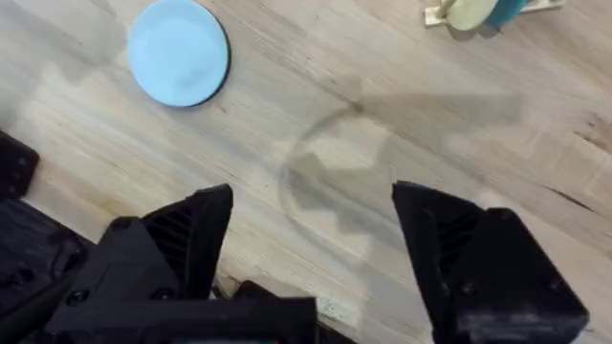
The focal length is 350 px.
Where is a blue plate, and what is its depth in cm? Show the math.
Position in the image: (178, 52)
Edges: (126, 53), (229, 53)
Size in the image = 229 - 126 = 103 px
Real size ≈ 12.0 cm
Depth = focal length · real size / size in the image = 350 · 12.0 / 103 = 40.8 cm
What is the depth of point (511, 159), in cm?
37.1
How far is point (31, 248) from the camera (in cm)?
155.7
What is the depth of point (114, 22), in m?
0.393
